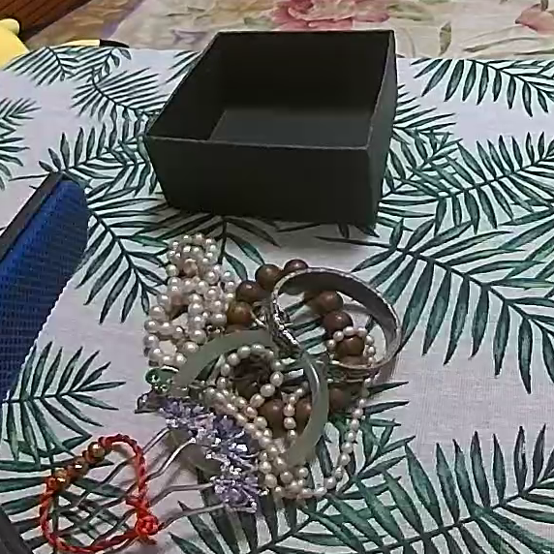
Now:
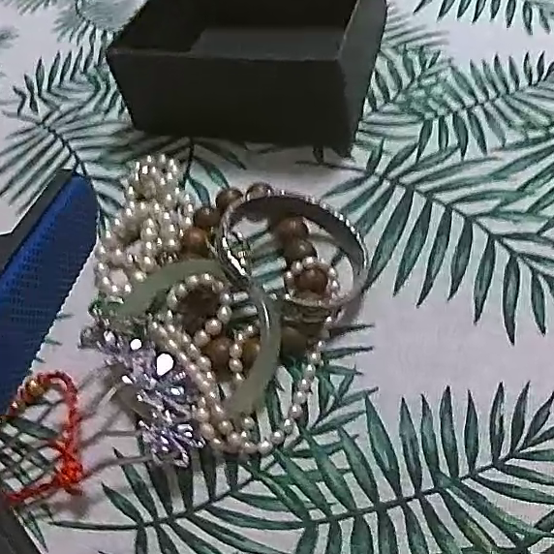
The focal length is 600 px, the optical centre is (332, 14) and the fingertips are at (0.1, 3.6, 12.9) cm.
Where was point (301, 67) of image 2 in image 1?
[331, 155]
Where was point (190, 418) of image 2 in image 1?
[255, 471]
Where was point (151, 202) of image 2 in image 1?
[194, 279]
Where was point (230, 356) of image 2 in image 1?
[284, 415]
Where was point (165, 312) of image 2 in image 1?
[217, 378]
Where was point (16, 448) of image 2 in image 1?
[84, 506]
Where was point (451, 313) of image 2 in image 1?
[474, 369]
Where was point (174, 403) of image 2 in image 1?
[239, 458]
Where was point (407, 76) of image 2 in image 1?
[420, 157]
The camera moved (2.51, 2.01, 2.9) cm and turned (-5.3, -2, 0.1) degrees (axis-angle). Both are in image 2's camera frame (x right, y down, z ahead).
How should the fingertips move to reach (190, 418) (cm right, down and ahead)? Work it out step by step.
In image 1: (255, 471)
Lens distortion: too large to triangulate
Estimated depth ≈ 16.2 cm
Right of the camera ≈ -4.7 cm
Down from the camera ≈ 13.5 cm
Offset = (right, down, depth) - fingertips = (-4.7, 13.5, 16.2) - (0.1, 3.6, 12.9) = (-4.8, 9.9, 3.3) cm
Between the fingers? no
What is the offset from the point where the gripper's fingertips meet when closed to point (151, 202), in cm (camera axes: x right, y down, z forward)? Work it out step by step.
In image 1: (194, 279)
Lens distortion: large, but it mostly cancels out here
With the camera's turn undone = (194, 279) rotated by (5.3, 2, -0.1) degrees = (221, 214)
Parallax in x = 221 - 151 = 70 px
Pixels from centre = 221 - 332 = -111 px
Depth = (focal length * move right - pixels from centre * move ahead) / parallax = (600 * 2.51 - (-111) * 2.9) / 70 = (1506 - (-321.9)) / 70 = 1827.9 / 70 = 26.1 cm
Right of the camera ≈ -8.4 cm
Down from the camera ≈ 8.8 cm
Offset = (right, down, depth) - fingertips = (-8.4, 8.8, 26.1) - (0.1, 3.6, 12.9) = (-8.5, 5.2, 13.2) cm
Between the fingers? no
